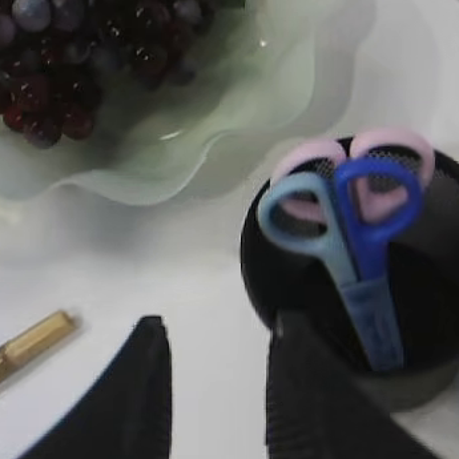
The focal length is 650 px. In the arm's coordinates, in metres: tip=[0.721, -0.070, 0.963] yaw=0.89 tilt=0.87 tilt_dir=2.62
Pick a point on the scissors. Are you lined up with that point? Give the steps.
Scissors: pixel (353, 236)
Where the gripper would land, going straight down: (286, 424)
Gap right in the image ≈ 0.032 m
Gap up in the image ≈ 0.051 m
Image right, in the arm's axes = (cos(yaw), sin(yaw)) = (cos(0.89), sin(0.89)) = (0.629, 0.777)
Image up, in the arm's axes = (-sin(yaw), cos(yaw)) = (-0.777, 0.629)
Move = gap right × image right + gap up × image up = 0.032 × (0.629, 0.777) + 0.051 × (-0.777, 0.629) = (-0.019, 0.057) m
Target = tip + move = (0.721, -0.070) + (-0.019, 0.057) = (0.702, -0.013) m
Distance to move = √((-0.019)² + 0.057²) = 0.060 m
Lined up (within 0.02 m)? 0.060 ≥ 0.02, so no
